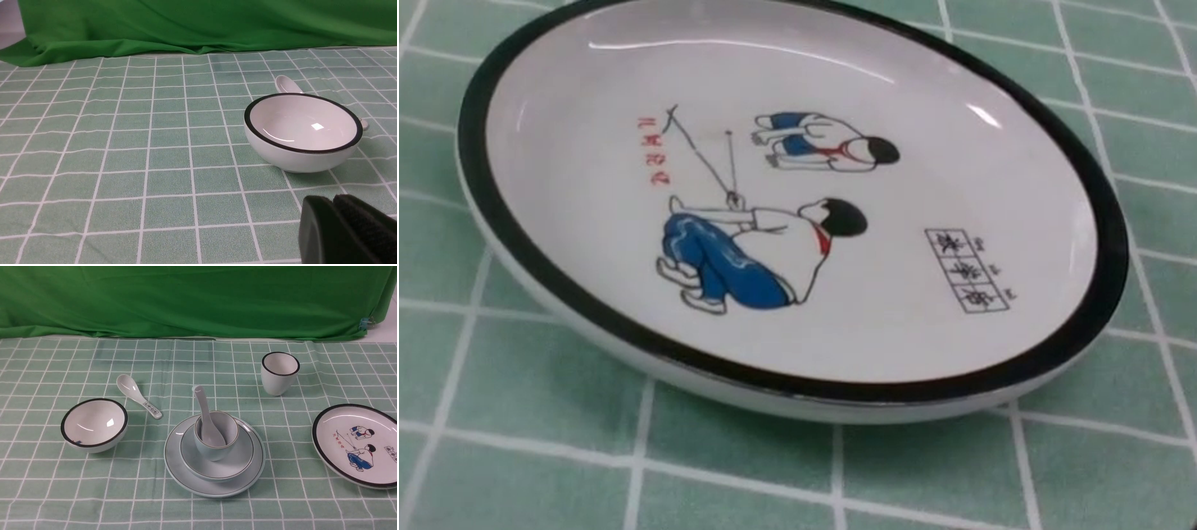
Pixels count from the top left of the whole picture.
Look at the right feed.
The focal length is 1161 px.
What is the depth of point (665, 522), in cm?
26.0
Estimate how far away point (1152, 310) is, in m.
0.34
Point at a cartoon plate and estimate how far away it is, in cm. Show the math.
Location: (580, 163)
Edge pixels: (458, 122), (1123, 288)
Span in the image = sqrt((1123 - 458)^2 + (288 - 122)^2) = 685 px
Physical span ≈ 18.8 cm
Depth = focal length * physical span / span in the image = 1161 * 18.8 / 685 = 31.9 cm
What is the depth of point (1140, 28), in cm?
47.2
